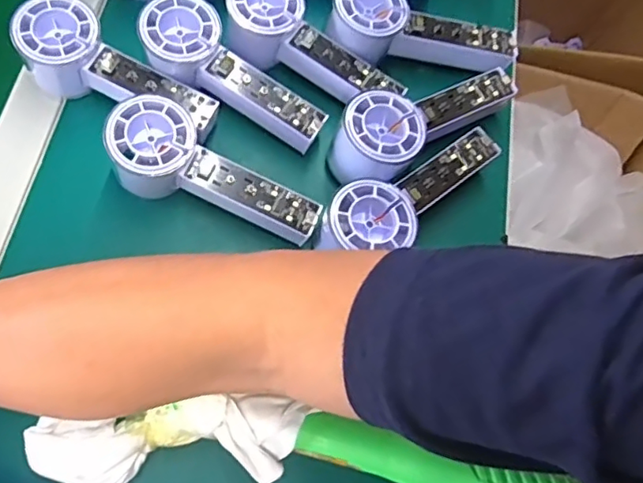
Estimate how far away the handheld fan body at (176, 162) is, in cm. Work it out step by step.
Edge pixels: (111, 112), (303, 246)
Real size ≈ 16.0 cm
Size in pixels = √((303 - 111)² + (246 - 112)²) = 234 px
Focal length ≈ 560 px
Depth = focal length × real size / size in pixels = 560 × 16.0 / 234 = 38.3 cm
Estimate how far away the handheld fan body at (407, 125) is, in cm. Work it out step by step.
Edge pixels: (335, 178), (503, 68)
Real size ≈ 15.0 cm
Size in pixels = √((503 - 335)² + (178 - 68)²) = 201 px
Depth = focal length × real size / size in pixels = 560 × 15.0 / 201 = 41.8 cm
